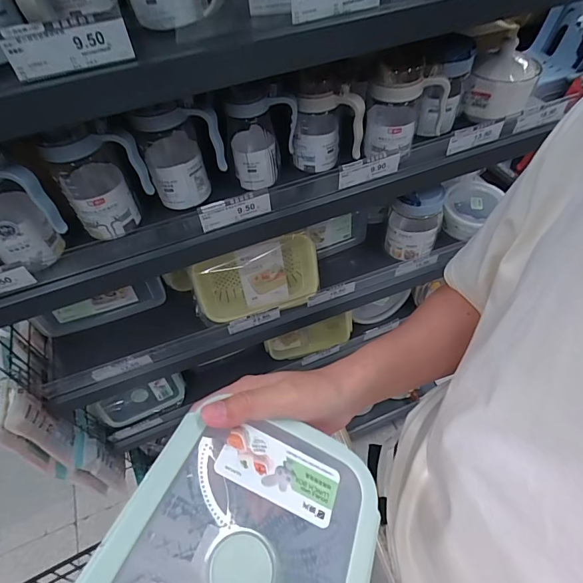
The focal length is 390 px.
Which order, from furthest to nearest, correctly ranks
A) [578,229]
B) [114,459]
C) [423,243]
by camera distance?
[114,459], [423,243], [578,229]

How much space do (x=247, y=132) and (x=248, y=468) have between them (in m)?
0.479

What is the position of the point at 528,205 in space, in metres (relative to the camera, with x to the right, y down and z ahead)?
(0.170, -0.062, 0.281)

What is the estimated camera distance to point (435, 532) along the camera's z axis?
342 millimetres

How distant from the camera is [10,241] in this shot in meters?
0.472

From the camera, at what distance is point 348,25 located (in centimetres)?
39.5

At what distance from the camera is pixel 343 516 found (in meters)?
0.261

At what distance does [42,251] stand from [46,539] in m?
1.404

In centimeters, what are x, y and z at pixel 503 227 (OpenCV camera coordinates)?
(16.8, -5.1, 30.8)

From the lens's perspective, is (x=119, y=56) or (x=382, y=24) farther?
(x=382, y=24)

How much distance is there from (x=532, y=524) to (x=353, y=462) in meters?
0.124

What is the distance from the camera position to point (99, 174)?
1.767 ft

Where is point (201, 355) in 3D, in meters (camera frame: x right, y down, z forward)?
(-0.170, 0.120, 0.734)

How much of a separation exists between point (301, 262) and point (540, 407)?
0.490m

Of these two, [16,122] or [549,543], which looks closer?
[549,543]

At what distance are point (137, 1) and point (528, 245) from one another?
0.423 m

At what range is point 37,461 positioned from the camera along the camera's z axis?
72.9 centimetres

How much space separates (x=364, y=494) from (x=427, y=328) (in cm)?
18.3

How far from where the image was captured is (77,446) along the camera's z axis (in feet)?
2.602

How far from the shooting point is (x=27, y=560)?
4.440 feet

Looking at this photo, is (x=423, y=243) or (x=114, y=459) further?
(x=114, y=459)

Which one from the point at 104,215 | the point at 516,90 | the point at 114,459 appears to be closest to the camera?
the point at 104,215

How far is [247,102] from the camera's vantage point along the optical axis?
497mm
